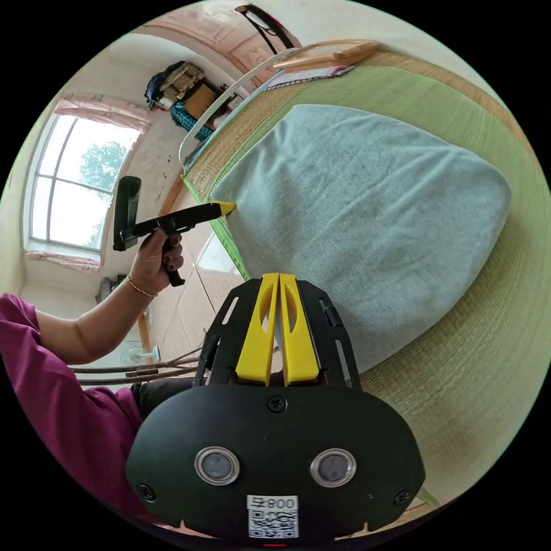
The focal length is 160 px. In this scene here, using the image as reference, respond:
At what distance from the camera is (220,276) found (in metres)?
1.520

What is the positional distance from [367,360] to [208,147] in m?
0.929

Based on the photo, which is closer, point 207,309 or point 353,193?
point 353,193

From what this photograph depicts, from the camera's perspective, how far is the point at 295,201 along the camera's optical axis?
255 mm

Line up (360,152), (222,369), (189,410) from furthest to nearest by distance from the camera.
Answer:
(360,152) > (222,369) > (189,410)

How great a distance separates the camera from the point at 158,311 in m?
2.664

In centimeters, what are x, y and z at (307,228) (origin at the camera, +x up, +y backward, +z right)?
(8.4, -24.2, 4.5)

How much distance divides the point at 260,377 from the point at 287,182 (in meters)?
0.299

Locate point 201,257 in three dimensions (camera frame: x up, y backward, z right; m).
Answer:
(0.285, -1.761, -0.899)

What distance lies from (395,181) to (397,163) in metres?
0.039

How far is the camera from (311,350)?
0.070 m

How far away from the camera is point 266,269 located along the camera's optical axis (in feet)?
0.905

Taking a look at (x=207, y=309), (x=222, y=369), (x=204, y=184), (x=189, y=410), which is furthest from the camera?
(x=207, y=309)

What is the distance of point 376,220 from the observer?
195mm

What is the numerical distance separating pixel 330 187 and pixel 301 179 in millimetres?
57

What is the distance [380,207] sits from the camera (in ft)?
0.627

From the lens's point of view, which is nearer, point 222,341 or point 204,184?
point 222,341

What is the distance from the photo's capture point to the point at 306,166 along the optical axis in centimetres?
24.8

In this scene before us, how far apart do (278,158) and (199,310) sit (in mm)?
1769

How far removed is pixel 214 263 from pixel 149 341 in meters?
3.343

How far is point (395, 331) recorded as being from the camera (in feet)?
0.575

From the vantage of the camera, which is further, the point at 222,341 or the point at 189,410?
the point at 222,341

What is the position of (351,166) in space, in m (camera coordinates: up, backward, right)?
(0.190, -0.211, 0.119)
